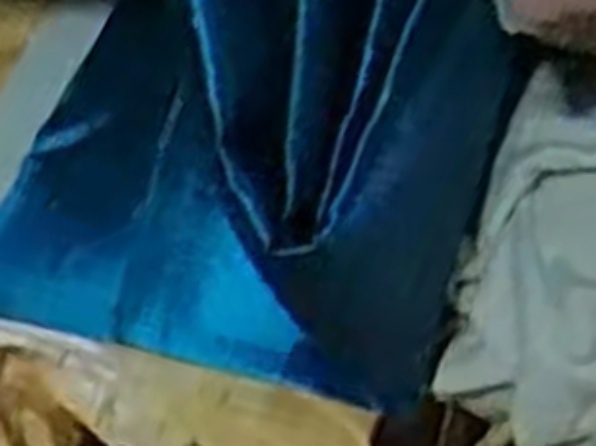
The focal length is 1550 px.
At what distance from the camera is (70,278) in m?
0.589

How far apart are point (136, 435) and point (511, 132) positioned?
7.25 inches

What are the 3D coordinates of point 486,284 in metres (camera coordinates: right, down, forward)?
(0.070, 0.023, 0.578)

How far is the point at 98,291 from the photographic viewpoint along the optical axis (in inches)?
23.04

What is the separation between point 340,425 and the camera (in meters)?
0.581

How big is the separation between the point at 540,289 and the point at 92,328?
168 mm

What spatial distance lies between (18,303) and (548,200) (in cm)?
20.1

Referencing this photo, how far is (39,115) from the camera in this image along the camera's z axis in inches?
24.29

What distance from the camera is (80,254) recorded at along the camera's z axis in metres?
0.591

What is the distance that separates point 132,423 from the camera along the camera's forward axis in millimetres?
603

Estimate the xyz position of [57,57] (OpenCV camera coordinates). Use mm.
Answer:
(-96, -66, 624)

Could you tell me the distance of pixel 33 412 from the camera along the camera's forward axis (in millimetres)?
644

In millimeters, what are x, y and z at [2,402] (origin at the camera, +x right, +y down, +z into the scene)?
(-119, 72, 640)

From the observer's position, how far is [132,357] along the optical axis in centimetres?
58.9

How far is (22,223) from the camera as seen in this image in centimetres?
59.5
